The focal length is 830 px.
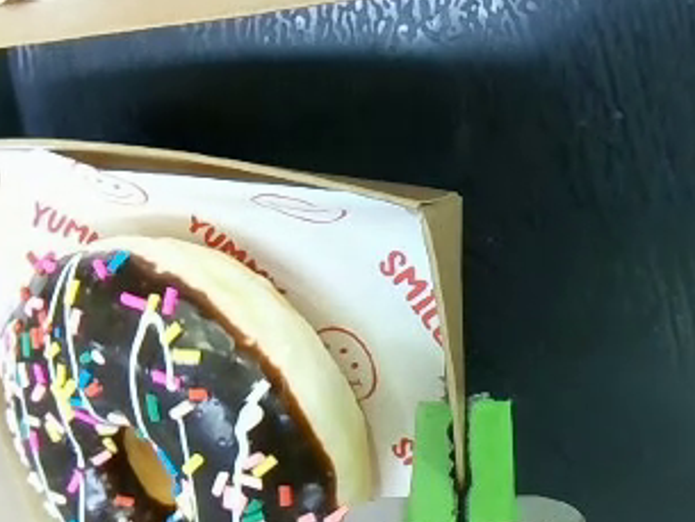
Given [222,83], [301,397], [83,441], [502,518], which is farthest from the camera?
[222,83]

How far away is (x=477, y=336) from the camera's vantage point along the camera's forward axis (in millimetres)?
208

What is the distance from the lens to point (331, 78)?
189 millimetres

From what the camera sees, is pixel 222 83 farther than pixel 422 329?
Yes

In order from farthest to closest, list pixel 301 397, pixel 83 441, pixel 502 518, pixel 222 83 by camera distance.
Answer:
pixel 222 83 → pixel 83 441 → pixel 301 397 → pixel 502 518

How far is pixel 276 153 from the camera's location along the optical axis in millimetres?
200

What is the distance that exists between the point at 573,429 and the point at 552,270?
4.9cm

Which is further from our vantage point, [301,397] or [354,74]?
[354,74]

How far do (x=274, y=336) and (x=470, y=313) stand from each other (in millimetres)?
75

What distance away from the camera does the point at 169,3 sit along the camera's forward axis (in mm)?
163

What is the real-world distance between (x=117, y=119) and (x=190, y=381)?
8.9 centimetres

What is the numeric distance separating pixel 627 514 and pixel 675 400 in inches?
1.68

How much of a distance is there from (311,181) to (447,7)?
0.193 ft

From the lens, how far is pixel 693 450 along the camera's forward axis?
0.685 ft

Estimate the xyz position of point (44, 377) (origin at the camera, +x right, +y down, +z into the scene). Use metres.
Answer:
(-0.065, 0.025, 0.168)

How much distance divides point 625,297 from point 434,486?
3.67 inches

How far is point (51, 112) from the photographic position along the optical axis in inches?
8.36

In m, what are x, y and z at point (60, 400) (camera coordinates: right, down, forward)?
(-0.061, 0.029, 0.167)

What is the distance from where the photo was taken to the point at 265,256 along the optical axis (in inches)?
5.98

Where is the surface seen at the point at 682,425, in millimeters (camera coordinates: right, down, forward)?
(89, 45, 206)

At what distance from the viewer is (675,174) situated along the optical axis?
17.8cm

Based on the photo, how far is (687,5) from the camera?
6.37 inches

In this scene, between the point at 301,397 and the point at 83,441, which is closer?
the point at 301,397
